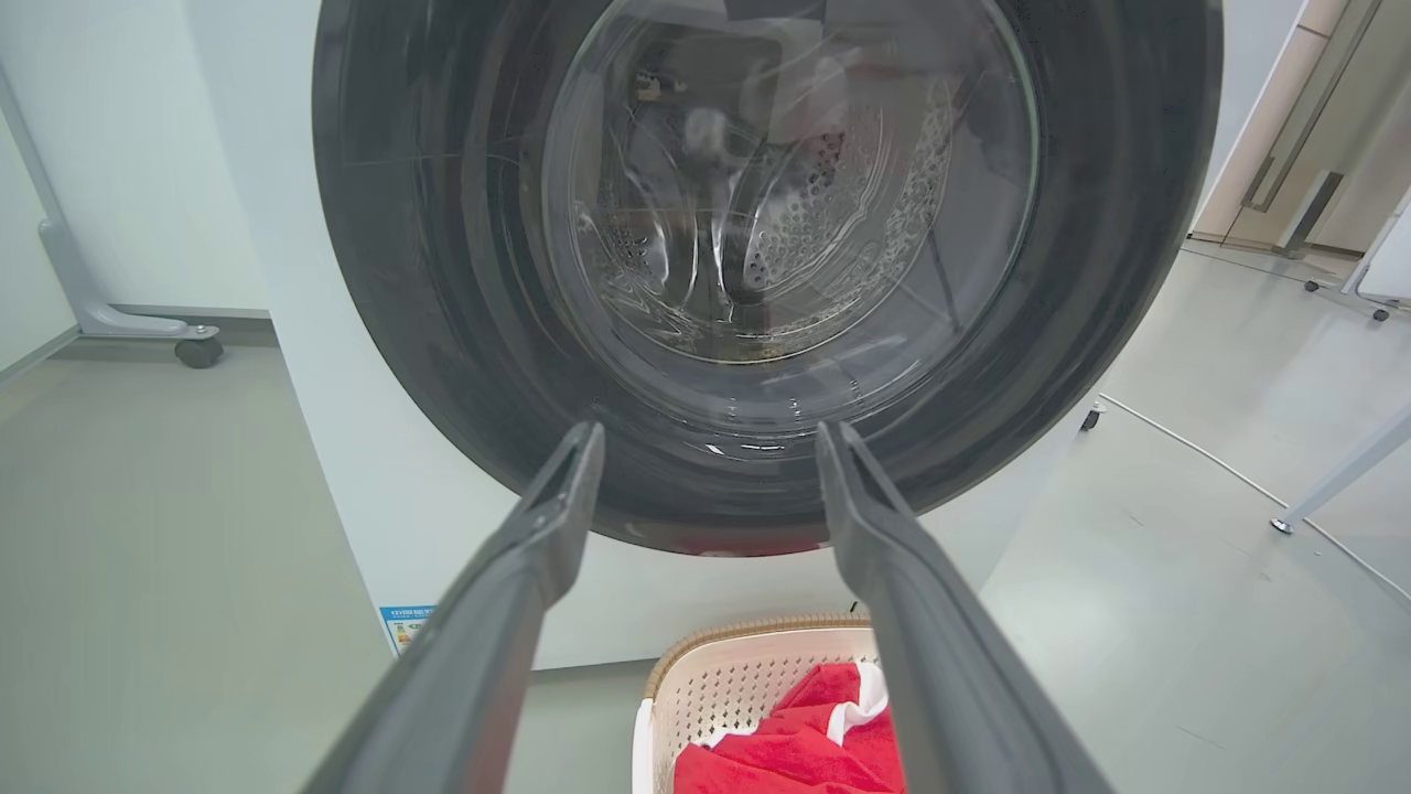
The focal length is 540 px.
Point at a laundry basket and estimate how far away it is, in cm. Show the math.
Pixel: (722, 676)
Edges: (633, 744), (838, 614)
Size in pixels = √((838 - 633)² + (744 - 614)²) = 243 px
True size ≈ 21.4 cm
Depth = focal length · true size / size in pixels = 540 · 21.4 / 243 = 47.6 cm
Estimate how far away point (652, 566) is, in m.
0.526
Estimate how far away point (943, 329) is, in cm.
41.4
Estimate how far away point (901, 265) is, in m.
0.418
